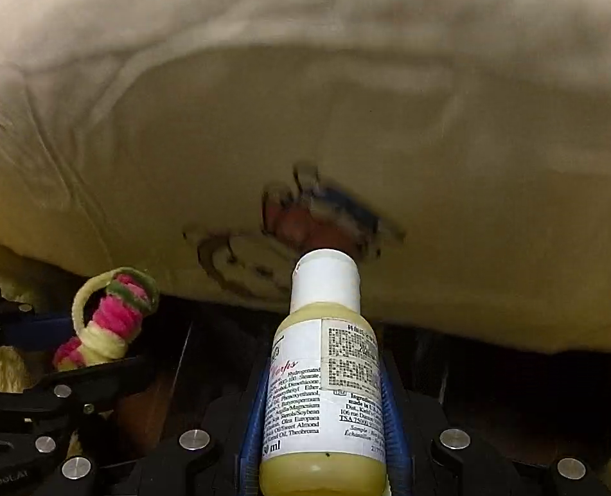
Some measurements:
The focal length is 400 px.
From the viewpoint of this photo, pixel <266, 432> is 3.4 in away.
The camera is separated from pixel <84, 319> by 6.3 in.
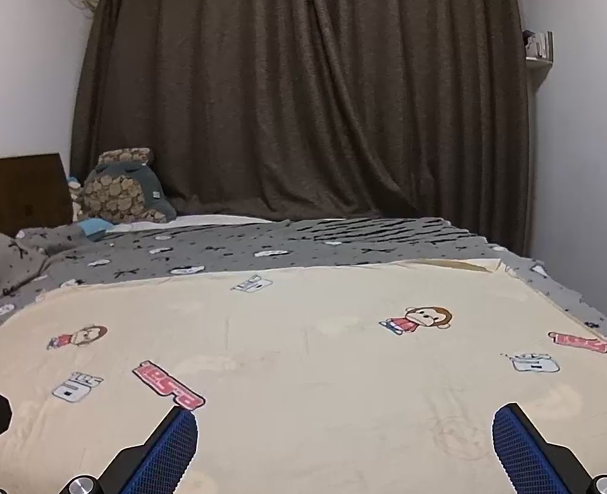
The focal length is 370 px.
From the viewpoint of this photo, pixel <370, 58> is 66.1 in away.
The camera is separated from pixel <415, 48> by 65.0 in.
